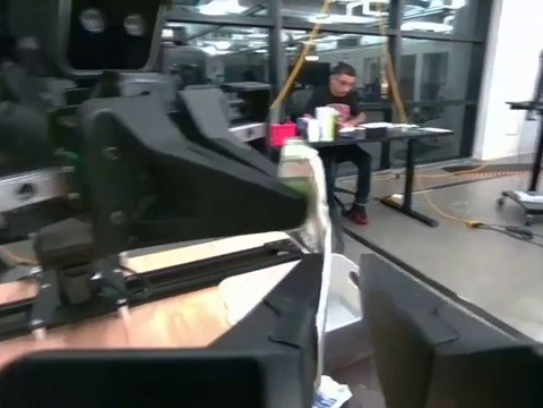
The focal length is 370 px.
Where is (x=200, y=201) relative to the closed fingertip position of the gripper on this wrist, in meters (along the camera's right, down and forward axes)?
(-0.047, -0.019, 0.027)

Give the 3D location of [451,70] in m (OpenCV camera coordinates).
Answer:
(2.246, -1.657, 4.317)

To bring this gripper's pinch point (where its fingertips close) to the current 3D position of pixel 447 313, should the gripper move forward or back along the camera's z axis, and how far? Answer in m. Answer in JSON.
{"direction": "back", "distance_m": 0.042}

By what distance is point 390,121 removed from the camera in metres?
3.632

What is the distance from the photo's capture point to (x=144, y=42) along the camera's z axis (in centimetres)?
16.8

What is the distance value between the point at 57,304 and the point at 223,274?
0.252 metres

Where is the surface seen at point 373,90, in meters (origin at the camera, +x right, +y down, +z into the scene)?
(1.084, -1.199, 3.758)

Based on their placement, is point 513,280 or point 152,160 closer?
point 152,160

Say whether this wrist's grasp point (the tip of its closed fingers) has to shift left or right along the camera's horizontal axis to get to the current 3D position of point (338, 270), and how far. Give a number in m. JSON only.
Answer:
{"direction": "right", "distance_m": 0.083}

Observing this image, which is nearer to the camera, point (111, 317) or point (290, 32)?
point (111, 317)

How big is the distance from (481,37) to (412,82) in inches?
44.54

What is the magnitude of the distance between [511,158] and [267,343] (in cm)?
536.0

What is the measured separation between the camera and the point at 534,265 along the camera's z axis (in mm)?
2276

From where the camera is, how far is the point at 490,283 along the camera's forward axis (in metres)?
2.104

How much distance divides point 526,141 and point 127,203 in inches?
209.35

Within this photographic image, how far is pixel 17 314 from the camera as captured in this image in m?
0.564

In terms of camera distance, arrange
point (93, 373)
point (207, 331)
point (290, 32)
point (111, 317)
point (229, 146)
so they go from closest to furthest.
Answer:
point (93, 373)
point (229, 146)
point (207, 331)
point (111, 317)
point (290, 32)

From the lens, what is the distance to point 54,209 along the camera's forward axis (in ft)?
0.467

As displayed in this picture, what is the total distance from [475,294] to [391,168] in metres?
2.714

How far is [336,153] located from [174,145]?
9.315ft

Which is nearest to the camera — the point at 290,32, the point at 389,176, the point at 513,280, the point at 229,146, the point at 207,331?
the point at 229,146

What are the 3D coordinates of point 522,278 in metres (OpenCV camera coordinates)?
(1.578, 0.468, 2.138)

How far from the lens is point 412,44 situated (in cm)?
406.2

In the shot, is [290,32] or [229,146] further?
[290,32]

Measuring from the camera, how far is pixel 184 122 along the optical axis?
6.11 inches

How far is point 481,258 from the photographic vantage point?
94.27 inches

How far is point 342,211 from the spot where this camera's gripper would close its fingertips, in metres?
3.216
